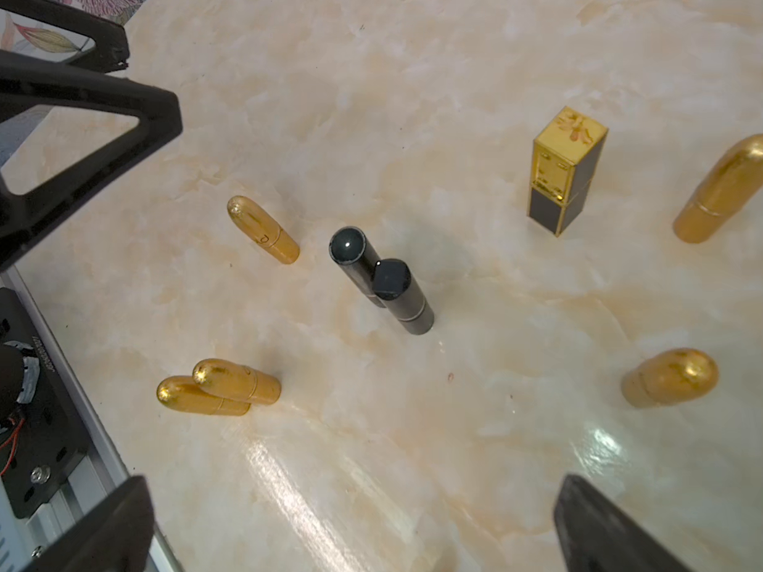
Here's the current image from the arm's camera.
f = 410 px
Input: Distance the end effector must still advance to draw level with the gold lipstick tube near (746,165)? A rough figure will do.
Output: Around 11 centimetres forward.
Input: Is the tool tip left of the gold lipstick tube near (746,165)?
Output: yep
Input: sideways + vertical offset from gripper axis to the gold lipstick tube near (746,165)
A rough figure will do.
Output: Move 16 centimetres right and 5 centimetres up.
